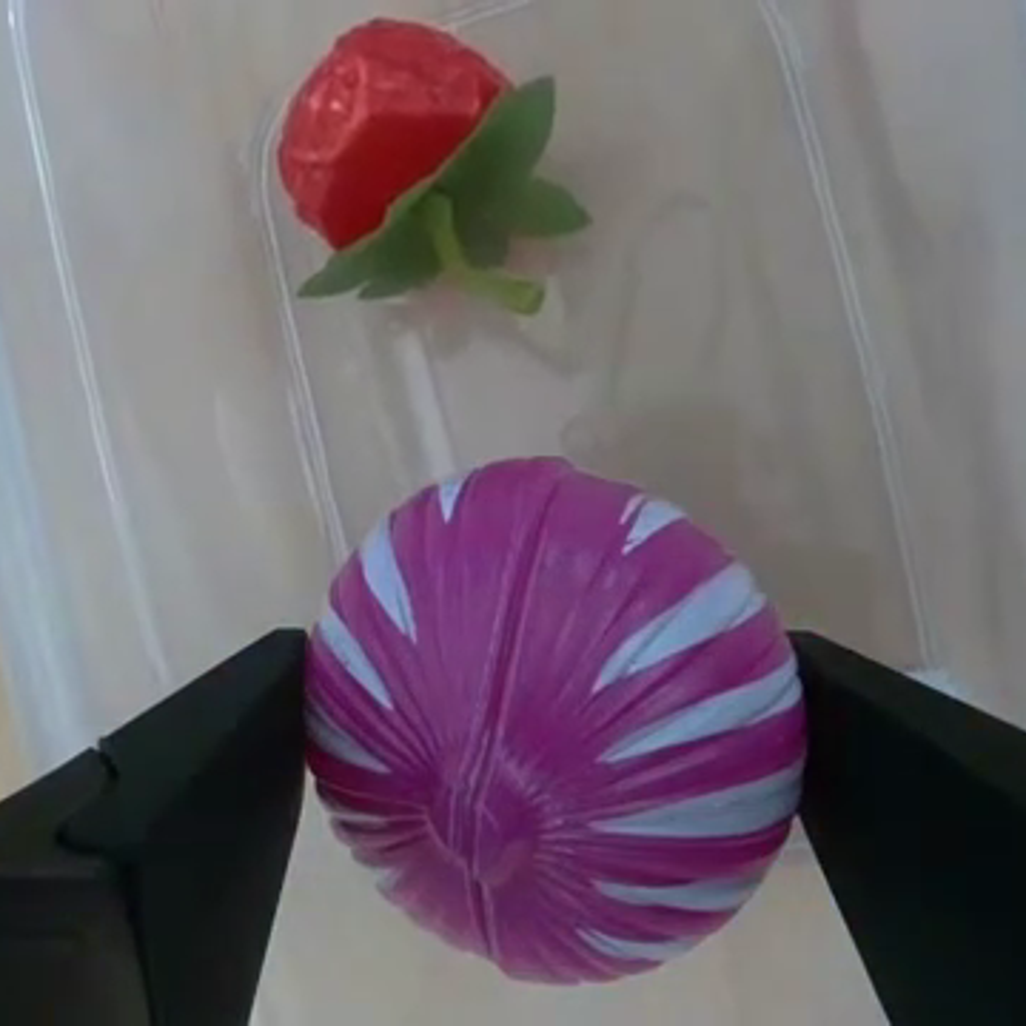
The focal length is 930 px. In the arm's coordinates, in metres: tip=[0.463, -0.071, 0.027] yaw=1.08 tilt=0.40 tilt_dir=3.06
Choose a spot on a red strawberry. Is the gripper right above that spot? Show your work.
Red strawberry: pixel (394, 138)
Where the gripper would land: (557, 682)
Offset right in the image ~ -0.020 m
Offset up in the image ~ 0.067 m
Image right, in the arm's axes = (cos(yaw), sin(yaw)) = (cos(1.08), sin(1.08)) = (0.471, 0.882)
Image up, in the arm's axes = (-sin(yaw), cos(yaw)) = (-0.882, 0.471)
Move = offset right * image right + offset up * image up = -0.020 * (0.471, 0.882) + 0.067 * (-0.882, 0.471) = (-0.069, 0.014) m
Goal = tip + move = (0.463, -0.071) + (-0.069, 0.014) = (0.394, -0.057) m
Length of the move = sqrt((-0.069)**2 + 0.014**2) = 0.070 m
Lined up (within 0.02 m)? 0.070 >= 0.02, so no
